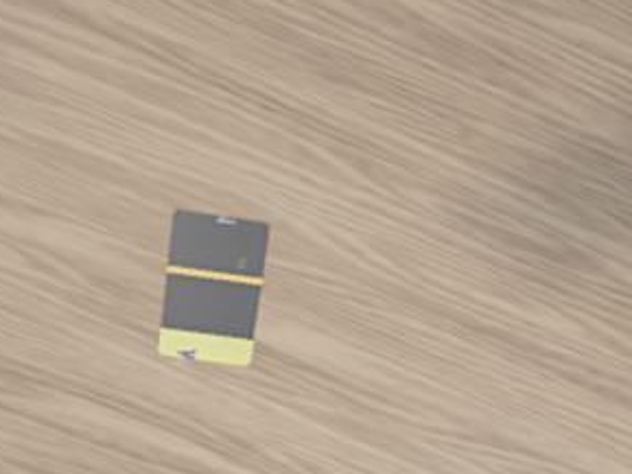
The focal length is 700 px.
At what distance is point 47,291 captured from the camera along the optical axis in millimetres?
391

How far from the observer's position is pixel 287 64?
0.376m

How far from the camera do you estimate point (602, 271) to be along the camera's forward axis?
411 millimetres

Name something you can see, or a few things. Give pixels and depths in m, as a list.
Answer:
- card (213, 287): 0.396 m

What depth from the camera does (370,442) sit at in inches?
16.66

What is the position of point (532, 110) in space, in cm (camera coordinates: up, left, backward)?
(6.6, -11.5, -38.9)

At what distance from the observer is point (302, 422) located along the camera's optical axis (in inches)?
16.44

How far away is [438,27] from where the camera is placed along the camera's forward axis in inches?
14.86

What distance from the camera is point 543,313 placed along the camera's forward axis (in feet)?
1.357

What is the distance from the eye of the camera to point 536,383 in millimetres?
423
